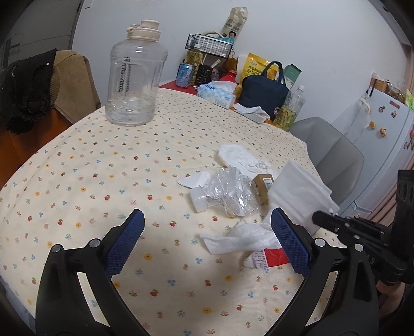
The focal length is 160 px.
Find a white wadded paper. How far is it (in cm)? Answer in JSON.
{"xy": [240, 157], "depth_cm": 30.7}
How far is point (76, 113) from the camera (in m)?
0.331
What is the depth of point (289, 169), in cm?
19.3
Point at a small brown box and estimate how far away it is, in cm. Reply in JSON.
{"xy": [262, 185], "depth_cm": 24.3}
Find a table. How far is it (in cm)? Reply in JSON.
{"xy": [78, 181], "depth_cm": 16.5}
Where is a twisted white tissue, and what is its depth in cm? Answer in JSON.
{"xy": [238, 239], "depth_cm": 16.6}
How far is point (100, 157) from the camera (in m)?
0.212
